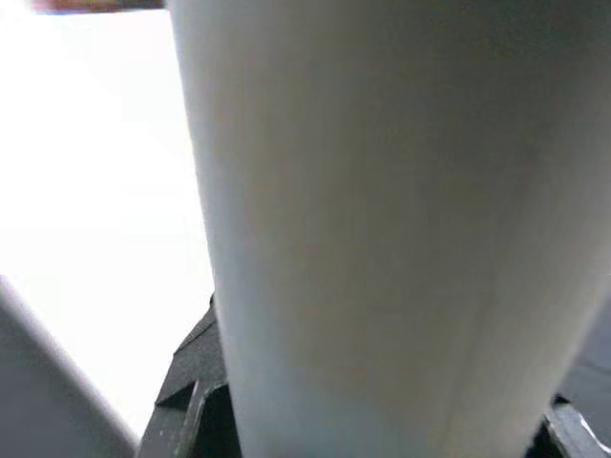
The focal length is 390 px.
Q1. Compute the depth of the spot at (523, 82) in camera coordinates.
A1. 0.041 meters

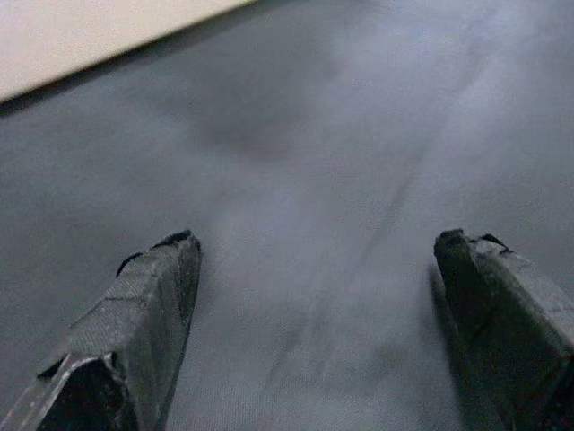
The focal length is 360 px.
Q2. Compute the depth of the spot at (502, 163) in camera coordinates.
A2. 0.137 meters

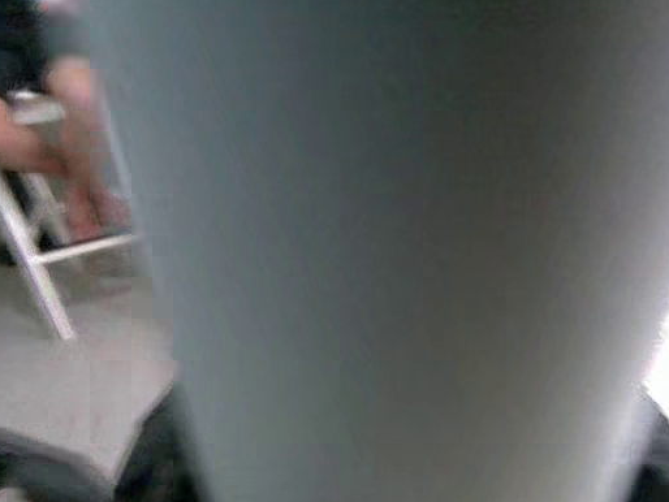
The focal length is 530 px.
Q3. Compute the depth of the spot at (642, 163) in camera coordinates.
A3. 0.044 meters

